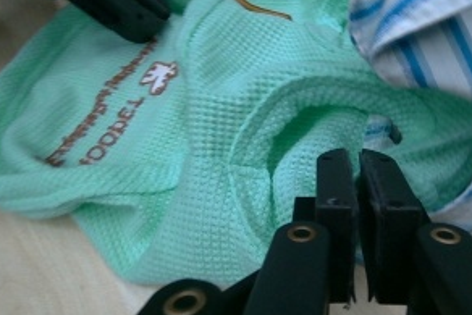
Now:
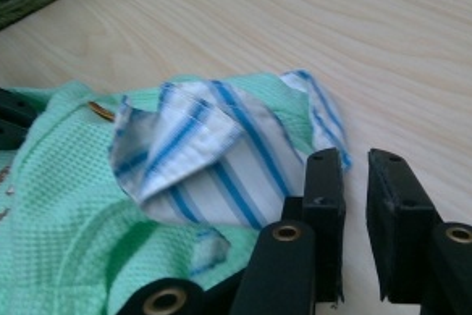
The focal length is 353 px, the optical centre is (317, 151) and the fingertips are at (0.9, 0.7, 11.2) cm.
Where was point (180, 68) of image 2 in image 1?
out of view
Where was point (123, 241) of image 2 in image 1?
[290, 126]
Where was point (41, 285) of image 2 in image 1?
[215, 158]
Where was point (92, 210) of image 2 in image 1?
[269, 87]
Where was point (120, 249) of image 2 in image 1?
[286, 135]
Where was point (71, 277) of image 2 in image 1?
[241, 156]
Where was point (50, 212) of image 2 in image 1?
[225, 85]
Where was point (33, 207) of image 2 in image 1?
[208, 78]
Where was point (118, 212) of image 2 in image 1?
[293, 92]
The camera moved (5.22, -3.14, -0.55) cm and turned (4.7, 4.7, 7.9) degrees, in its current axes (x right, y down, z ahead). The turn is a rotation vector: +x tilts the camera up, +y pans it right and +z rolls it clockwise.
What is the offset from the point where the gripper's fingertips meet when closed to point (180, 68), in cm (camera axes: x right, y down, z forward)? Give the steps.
In image 1: out of view, so can't triangulate
Depth ≈ 22.4 cm
Right of the camera = (x − centre x) × depth / focal length = (180 − 317) × 22.4 / 353 = -8.7 cm
Down from the camera = (y − centre y) × depth / focal length = (68 − 151) × 22.4 / 353 = -5.3 cm
From the fingertips = (right, down, depth) − fingertips = (-8.7, -5.3, 22.4) − (0.9, 0.7, 11.2) = (-9.6, -6.0, 11.2) cm
Would the fingertips close on that exact spot? no
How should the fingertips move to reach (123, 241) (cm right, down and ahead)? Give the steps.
In image 1: (290, 126)
Lens distortion: small
Corrected for the turn = (290, 126) rotated by (-4.7, -4.7, -7.9) degrees = (260, 161)
Shift in x = 260 − 123 = 137 px
Pixels from centre = 260 − 317 = -57 px
Depth = (focal length × move right − pixels from centre × move ahead) / shift = (353 × 5.22 − (-57) × (-0.55)) / 137 = (1842.66 − 31.35) / 137 = 1811.31 / 137 = 13.2 cm
Right of the camera = (x − centre x) × depth / focal length = (123 − 317) × 13.2 / 353 = -7.3 cm
Down from the camera = (y − centre y) × depth / focal length = (241 − 151) × 13.2 / 353 = 3.4 cm
From the fingertips = (right, down, depth) − fingertips = (-7.3, 3.4, 13.2) − (0.9, 0.7, 11.2) = (-8.2, 2.7, 2.0) cm
Would the fingertips close on that exact spot? no
